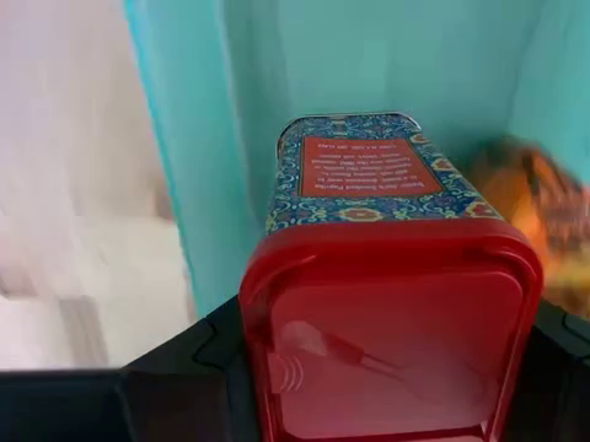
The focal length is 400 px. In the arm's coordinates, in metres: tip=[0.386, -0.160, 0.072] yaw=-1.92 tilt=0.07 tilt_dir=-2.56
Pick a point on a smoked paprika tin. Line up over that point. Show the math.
Smoked paprika tin: pixel (395, 278)
Where the gripper would land: (380, 286)
Gap right in the image ≈ -0.005 m, after correcting for the viewing angle (in raw pixels, the point is right of the landing spot)
Gap up in the image ≈ 0.028 m
Image right, in the arm's axes = (cos(yaw), sin(yaw)) = (cos(-1.92), sin(-1.92)) = (-0.342, -0.940)
Image up, in the arm's axes = (-sin(yaw), cos(yaw)) = (0.940, -0.342)
Move = gap right · image right + gap up · image up = -0.005 · (-0.342, -0.940) + 0.028 · (0.940, -0.342) = (0.028, -0.005) m
Target = tip + move = (0.386, -0.160) + (0.028, -0.005) = (0.414, -0.165) m
Length of the move = √(0.028² + (-0.005)²) = 0.028 m
Already lined up (within 0.02 m)? 0.028 ≥ 0.02, so no
